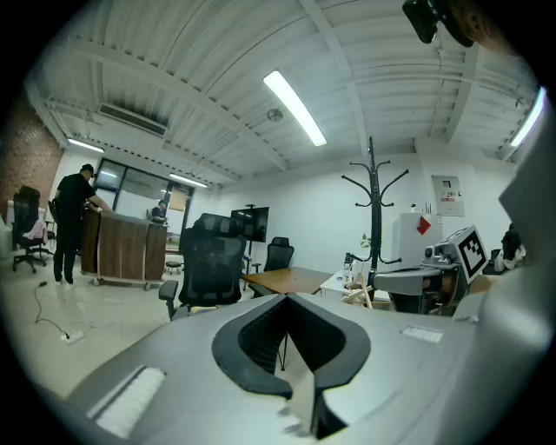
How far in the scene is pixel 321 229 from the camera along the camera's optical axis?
85.42 inches

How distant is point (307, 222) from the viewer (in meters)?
2.327

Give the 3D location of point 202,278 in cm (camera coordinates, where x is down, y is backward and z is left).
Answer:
(38.5, -82.5, 56.0)

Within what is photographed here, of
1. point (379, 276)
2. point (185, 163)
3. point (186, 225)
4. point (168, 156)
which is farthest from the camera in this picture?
point (186, 225)

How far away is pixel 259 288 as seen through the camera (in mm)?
824

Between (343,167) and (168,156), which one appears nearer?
(343,167)

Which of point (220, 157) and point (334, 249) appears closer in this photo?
point (334, 249)

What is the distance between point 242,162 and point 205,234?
2658mm

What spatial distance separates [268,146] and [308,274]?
2297 millimetres

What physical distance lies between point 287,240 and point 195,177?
399.4 cm

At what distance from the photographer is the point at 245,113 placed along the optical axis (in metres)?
1.567

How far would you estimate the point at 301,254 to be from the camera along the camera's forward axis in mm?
2291

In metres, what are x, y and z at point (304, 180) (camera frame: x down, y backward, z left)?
(-0.890, -2.508, -0.470)

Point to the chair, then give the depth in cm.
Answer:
(209, 264), 87.7 cm

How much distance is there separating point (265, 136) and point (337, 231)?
204.5cm

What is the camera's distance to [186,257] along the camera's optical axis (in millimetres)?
784

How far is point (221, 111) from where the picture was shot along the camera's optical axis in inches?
56.72

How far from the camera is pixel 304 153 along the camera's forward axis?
2401 millimetres

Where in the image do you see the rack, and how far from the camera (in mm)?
[375,209], 618 mm
